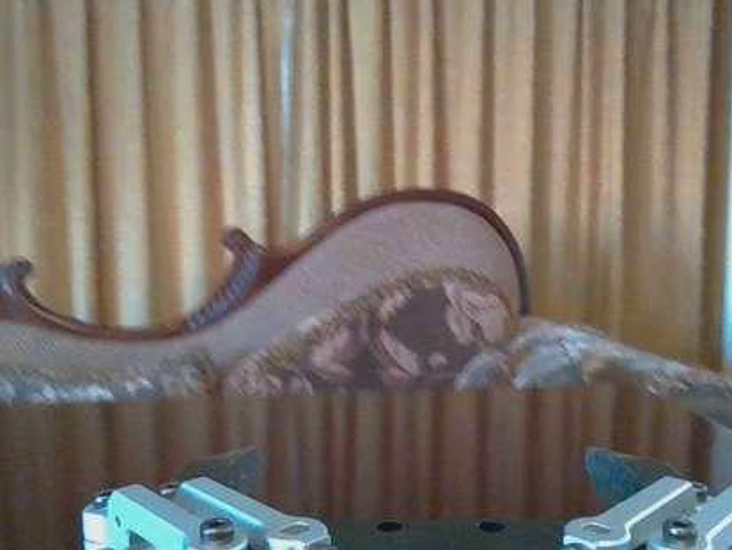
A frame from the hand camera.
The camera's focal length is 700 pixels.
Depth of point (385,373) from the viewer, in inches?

63.8

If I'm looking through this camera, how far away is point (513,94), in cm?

248.6

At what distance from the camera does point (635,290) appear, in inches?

101.6

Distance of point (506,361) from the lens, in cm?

145.3

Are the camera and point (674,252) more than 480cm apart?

no

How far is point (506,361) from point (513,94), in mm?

1342

